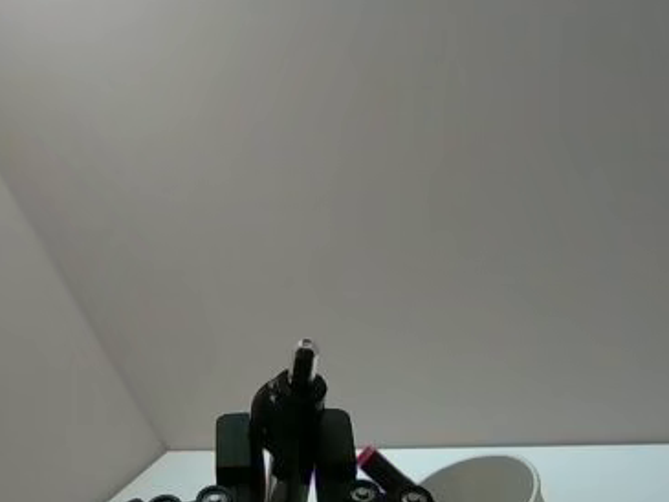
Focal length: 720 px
Prompt: Is the surface at x=510, y=246 more remote from the camera than the surface at x=182, y=446? Reply YES or NO.
Response: NO

Prompt: How far into the scene is the surface at x=413, y=358, counting from the camera in cm?
Response: approximately 65.5 cm

Prompt: Depth to the surface at x=120, y=154, please. In cm, please.
Response: approximately 76.7 cm

Prompt: Give me the depth of the surface at x=616, y=427. In cm, please.
Response: approximately 56.6 cm

Prompt: What's the camera depth reading for the surface at x=440, y=127 in cm?
Response: approximately 52.7 cm

Prompt: For this image, determine the depth of the surface at x=530, y=83. In cm, please.
Response: approximately 47.4 cm

